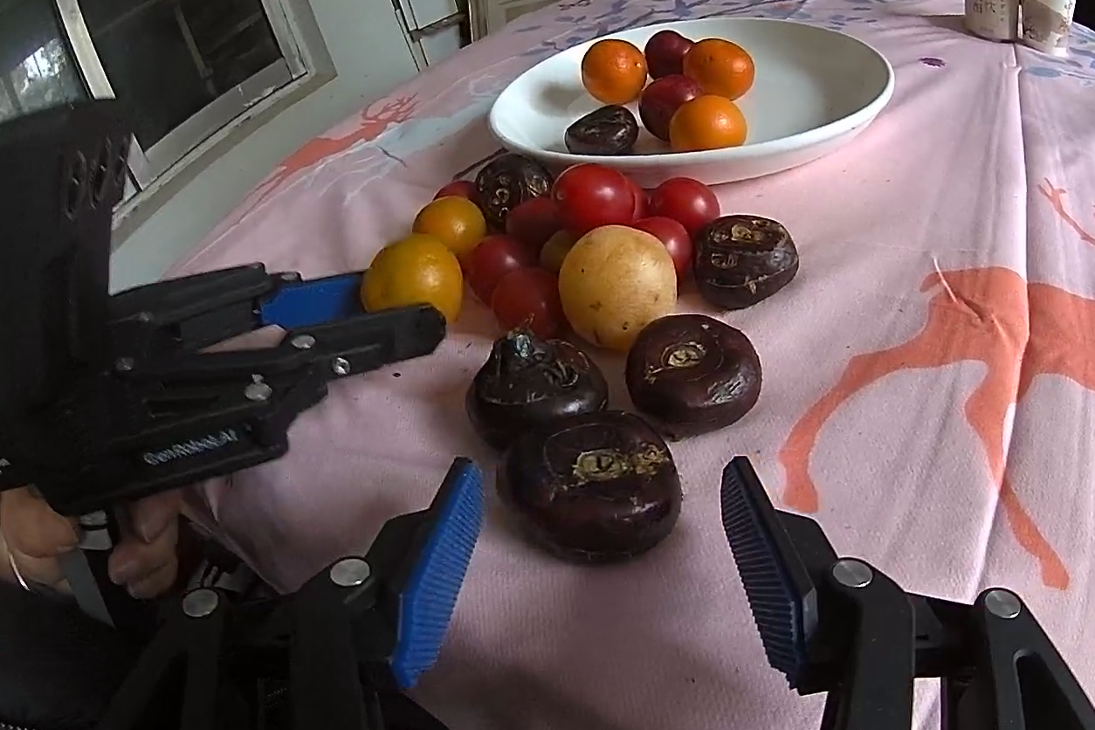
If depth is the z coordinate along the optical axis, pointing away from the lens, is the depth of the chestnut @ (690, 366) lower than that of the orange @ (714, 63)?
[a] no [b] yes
[b]
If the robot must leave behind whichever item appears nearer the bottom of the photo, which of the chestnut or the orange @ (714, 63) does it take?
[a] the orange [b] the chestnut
[a]
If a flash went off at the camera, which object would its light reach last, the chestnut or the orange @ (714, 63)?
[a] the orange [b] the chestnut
[a]
